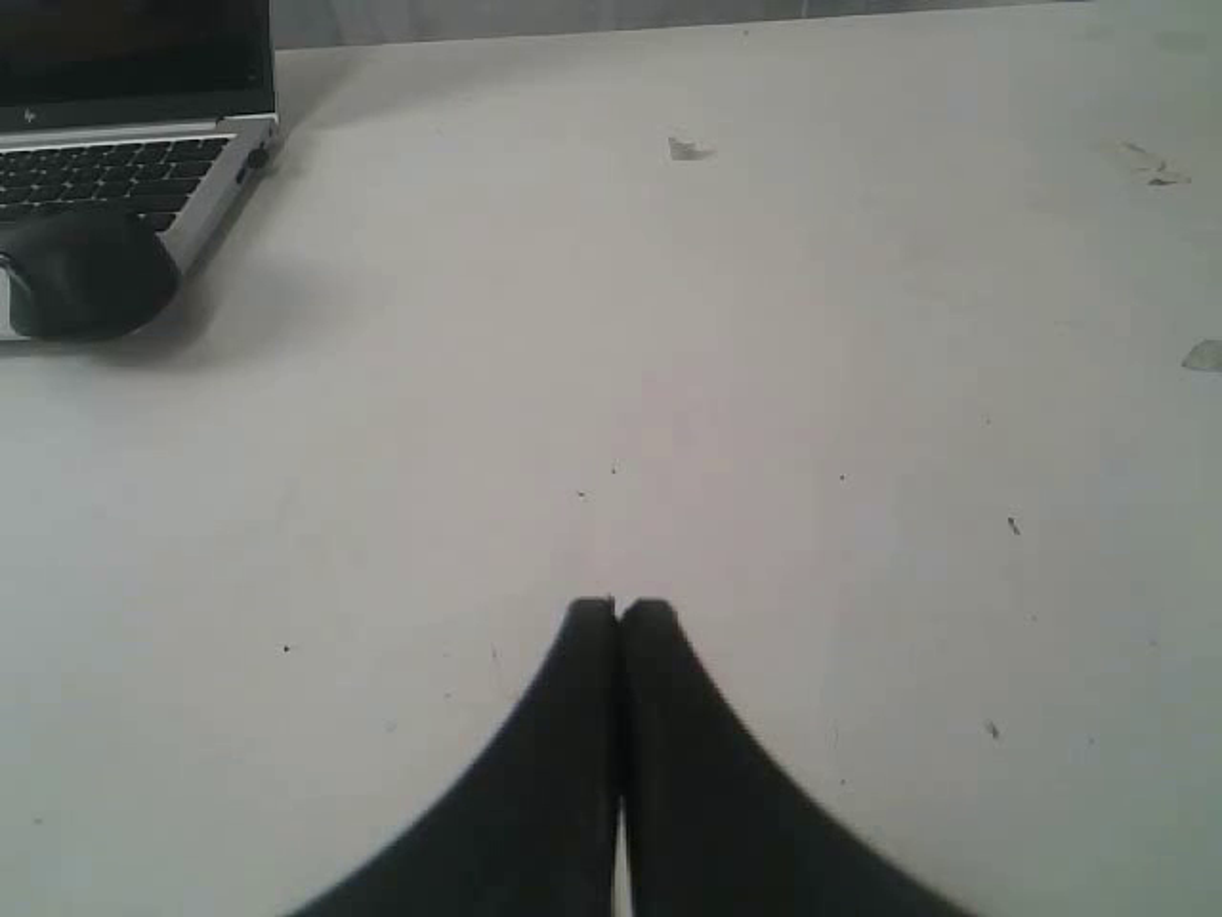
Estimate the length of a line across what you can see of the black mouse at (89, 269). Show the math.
Real span ~ 5.1 cm
Opposite edges: (85, 213), (96, 338)
Span in pixels = sqrt((96 - 85)**2 + (338 - 213)**2) = 125 px
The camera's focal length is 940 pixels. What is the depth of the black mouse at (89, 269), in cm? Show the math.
Distance = focal length * real span / span in pixels = 940 * 5.1 / 125 = 38.4 cm
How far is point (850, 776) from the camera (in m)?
0.246
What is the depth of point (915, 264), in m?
0.420
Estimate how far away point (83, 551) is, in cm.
32.5
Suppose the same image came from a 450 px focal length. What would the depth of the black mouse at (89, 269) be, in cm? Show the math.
Distance = focal length * real span / span in pixels = 450 * 5.1 / 125 = 18.4 cm
